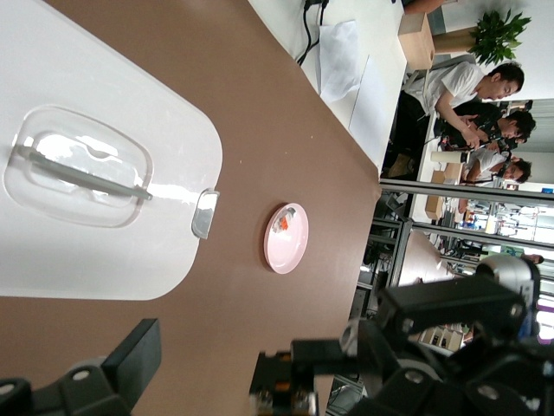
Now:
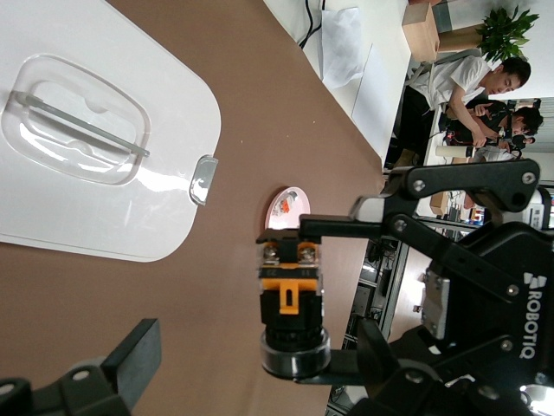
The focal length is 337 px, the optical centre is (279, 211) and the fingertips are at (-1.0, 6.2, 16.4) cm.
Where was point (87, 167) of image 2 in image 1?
[90, 213]
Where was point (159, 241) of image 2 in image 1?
[161, 278]
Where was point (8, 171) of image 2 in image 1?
[10, 225]
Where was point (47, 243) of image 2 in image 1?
[48, 292]
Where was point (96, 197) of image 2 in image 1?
[98, 241]
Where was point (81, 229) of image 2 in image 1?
[83, 274]
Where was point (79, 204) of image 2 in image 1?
[81, 251]
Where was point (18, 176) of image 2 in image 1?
[21, 229]
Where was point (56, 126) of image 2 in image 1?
[59, 176]
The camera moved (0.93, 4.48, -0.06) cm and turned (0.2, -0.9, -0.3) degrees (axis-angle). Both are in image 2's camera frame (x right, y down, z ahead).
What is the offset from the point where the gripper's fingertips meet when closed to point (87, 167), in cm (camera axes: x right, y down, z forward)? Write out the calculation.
Same point in image 1: (90, 213)
Lens distortion: small
Corrected for the turn = (90, 213) rotated by (-0.2, 0.9, 0.3) degrees = (97, 213)
Disparity in y = 213 − 167 = 46 px
Pixels from centre = 213 − 211 = 2 px
Depth = (focal length × move down − pixels from centre × move ahead) / disparity = (337 × 4.48 − 2 × (-0.06)) / 46 = (1509.76 − (-0.12)) / 46 = 1509.88 / 46 = 32.8 cm
Right of the camera ≈ -18.9 cm
Down from the camera ≈ -4.3 cm
From the fingertips = (right, down, depth) − fingertips = (-18.9, -4.3, 32.8) − (-1.0, 6.2, 16.4) = (-17.9, -10.5, 16.4) cm
If I closed now, would that point be between the fingertips? no
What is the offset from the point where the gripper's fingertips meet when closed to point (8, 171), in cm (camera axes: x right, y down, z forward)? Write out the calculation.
Same point in image 1: (10, 225)
Lens distortion: small
Corrected for the turn = (10, 225) rotated by (-0.2, 0.9, 0.3) degrees = (18, 225)
Disparity in y = 225 − 171 = 54 px
Pixels from centre = 225 − 211 = 14 px
Depth = (focal length × move down − pixels from centre × move ahead) / disparity = (337 × 4.48 − 14 × (-0.06)) / 54 = (1509.76 − (-0.84)) / 54 = 1510.6 / 54 = 28.0 cm
Right of the camera ≈ -22.9 cm
Down from the camera ≈ -3.4 cm
From the fingertips = (right, down, depth) − fingertips = (-22.9, -3.4, 28.0) − (-1.0, 6.2, 16.4) = (-21.9, -9.6, 11.6) cm
If I closed now, would that point be between the fingertips? no
